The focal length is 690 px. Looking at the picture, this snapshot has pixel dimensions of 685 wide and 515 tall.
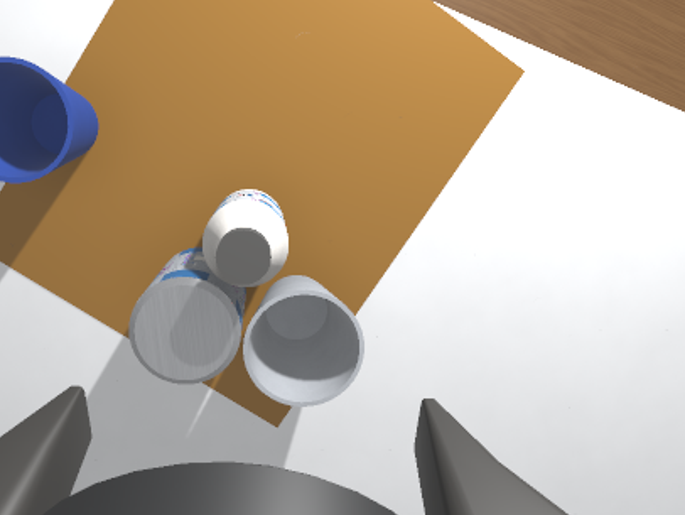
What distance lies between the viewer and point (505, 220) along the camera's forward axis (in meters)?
0.539

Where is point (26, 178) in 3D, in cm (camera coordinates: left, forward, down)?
(18.2, 39.1, -4.6)

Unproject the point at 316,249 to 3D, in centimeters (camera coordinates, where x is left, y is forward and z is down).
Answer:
(2.1, 52.5, -0.6)

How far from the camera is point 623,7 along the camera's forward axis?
1.318 meters

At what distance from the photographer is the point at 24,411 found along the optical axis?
521 millimetres

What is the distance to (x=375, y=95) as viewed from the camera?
511 millimetres

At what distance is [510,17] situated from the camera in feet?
4.257

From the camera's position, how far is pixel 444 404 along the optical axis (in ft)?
1.834

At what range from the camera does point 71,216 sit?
501mm

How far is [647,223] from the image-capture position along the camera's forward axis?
0.552 m

